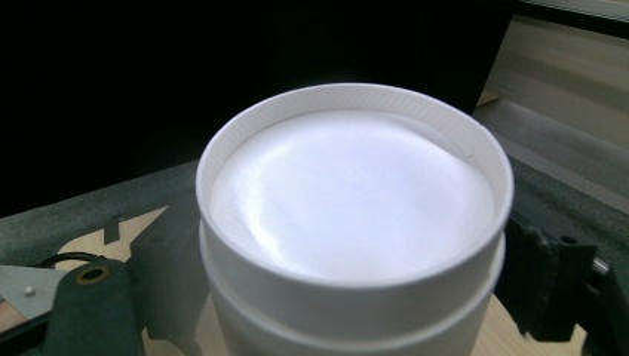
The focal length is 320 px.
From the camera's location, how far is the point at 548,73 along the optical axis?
4.406 feet

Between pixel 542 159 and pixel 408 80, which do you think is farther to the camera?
pixel 542 159

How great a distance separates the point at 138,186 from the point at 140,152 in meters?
0.522

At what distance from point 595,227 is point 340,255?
1683 millimetres

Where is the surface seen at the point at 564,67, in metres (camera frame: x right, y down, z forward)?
(1.011, -0.444, 1.291)

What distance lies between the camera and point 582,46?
1.224 meters

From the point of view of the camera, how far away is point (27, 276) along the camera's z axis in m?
0.221

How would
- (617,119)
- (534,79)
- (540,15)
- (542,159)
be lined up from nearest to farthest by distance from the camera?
(540,15)
(617,119)
(534,79)
(542,159)

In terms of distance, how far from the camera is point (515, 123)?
182.5 centimetres

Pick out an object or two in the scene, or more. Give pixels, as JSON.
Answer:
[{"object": "top cup", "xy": [353, 215]}]

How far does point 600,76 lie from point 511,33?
1.276 ft

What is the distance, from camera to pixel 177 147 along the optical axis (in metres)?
1.255

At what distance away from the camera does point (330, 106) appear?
99 mm

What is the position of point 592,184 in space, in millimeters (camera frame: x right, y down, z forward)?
(1263, 33, 1449)

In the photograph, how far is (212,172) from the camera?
0.252ft

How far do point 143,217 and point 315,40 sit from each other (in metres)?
0.806

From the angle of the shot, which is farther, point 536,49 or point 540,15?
point 536,49

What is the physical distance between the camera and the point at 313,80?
114.2cm
